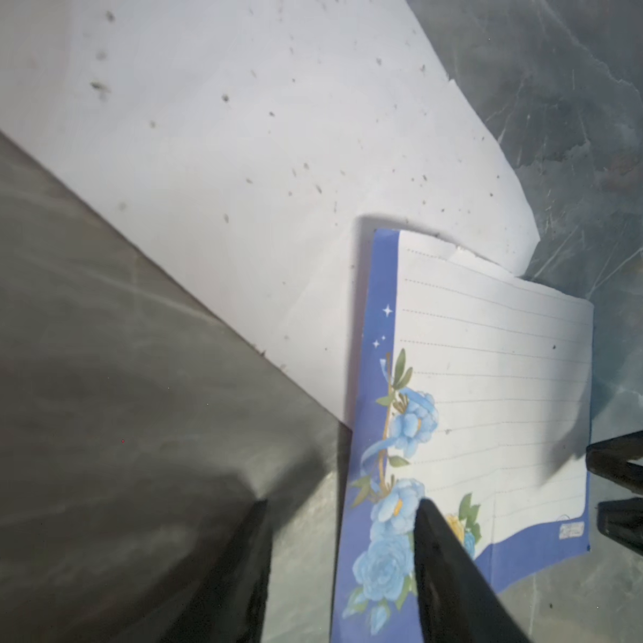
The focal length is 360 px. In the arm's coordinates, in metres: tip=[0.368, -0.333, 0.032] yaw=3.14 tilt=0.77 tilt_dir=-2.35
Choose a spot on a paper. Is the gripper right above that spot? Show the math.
Paper: at (476, 344)
Spot straight below the gripper: (319, 499)
Gap right in the image ~ 0.073 m
Gap up in the image ~ 0.042 m
Image right, in the arm's axes = (cos(yaw), sin(yaw)) = (cos(3.14), sin(3.14)) = (-1.000, 0.002)
Image up, in the arm's axes = (-sin(yaw), cos(yaw)) = (-0.002, -1.000)
Move = gap right * image right + gap up * image up = 0.073 * (-1.000, 0.002) + 0.042 * (-0.002, -1.000) = (-0.073, -0.042) m
Target = tip + move = (0.368, -0.333) + (-0.073, -0.042) = (0.295, -0.375) m
Distance to move = sqrt((-0.073)**2 + (-0.042)**2) = 0.084 m
Lined up (within 0.02 m)? 0.084 >= 0.02, so no
